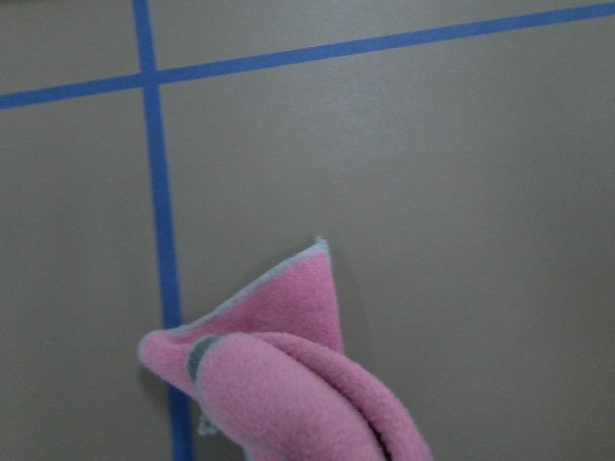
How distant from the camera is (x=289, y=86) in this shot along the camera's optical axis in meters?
0.276

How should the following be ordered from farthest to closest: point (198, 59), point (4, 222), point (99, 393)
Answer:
1. point (198, 59)
2. point (4, 222)
3. point (99, 393)

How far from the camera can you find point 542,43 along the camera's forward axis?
292 millimetres

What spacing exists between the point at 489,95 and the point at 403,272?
0.129m

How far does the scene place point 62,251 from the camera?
24.3 centimetres

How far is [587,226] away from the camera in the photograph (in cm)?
25.7

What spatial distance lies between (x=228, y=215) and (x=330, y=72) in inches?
4.43

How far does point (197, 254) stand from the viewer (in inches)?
9.63

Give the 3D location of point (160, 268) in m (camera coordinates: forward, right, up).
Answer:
(0.242, -0.080, -0.021)

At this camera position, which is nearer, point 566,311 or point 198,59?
point 566,311

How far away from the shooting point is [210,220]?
25.0cm

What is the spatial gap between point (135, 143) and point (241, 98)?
6.9 cm

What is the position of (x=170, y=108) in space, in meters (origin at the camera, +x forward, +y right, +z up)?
(0.269, -0.084, 0.073)

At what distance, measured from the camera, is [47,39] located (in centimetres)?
28.0

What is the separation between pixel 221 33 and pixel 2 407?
24.5cm

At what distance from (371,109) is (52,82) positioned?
0.645 feet

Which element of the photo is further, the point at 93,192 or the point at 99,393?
the point at 93,192

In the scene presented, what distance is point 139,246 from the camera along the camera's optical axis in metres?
0.245

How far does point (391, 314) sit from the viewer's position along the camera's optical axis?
0.783 ft

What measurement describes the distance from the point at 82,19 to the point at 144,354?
21.8 centimetres

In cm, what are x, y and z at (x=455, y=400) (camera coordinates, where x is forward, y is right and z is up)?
(22.7, 7.5, -8.8)

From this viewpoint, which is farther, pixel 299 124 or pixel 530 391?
pixel 299 124

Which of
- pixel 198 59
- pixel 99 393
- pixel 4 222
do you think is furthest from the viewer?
pixel 198 59
